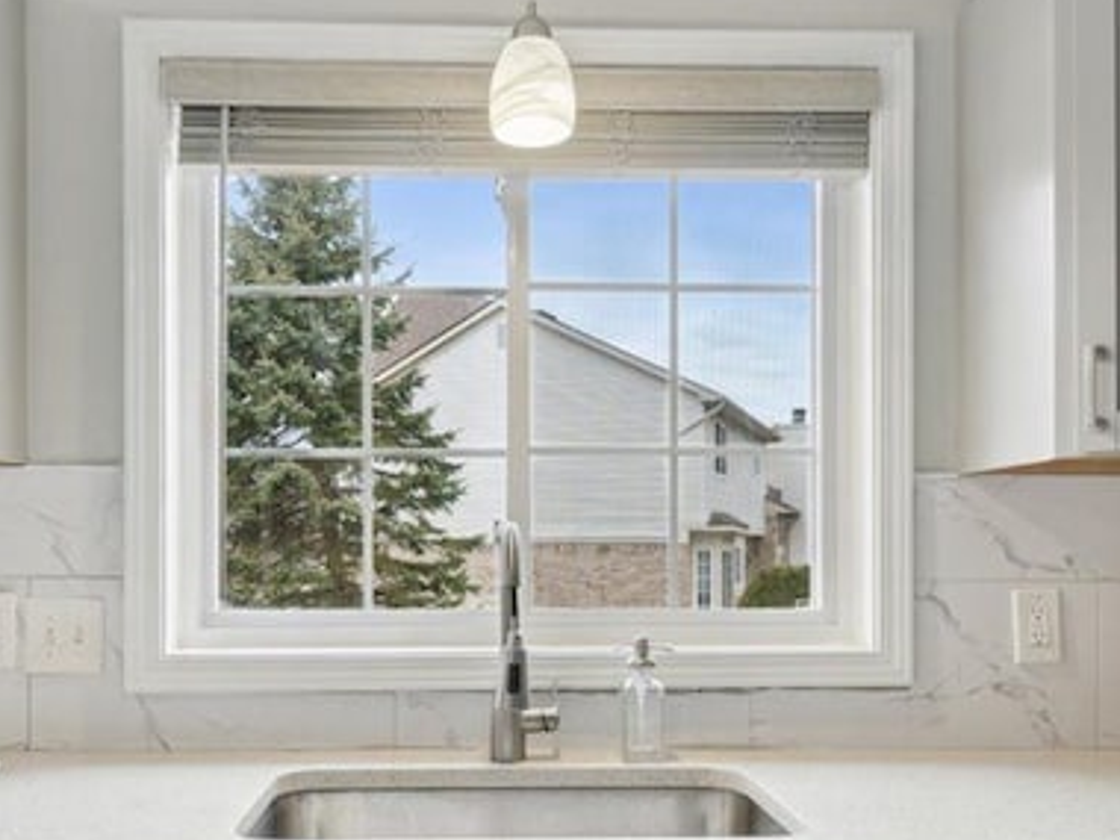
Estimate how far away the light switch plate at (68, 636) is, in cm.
191.1
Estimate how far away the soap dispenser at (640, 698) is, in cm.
186.3
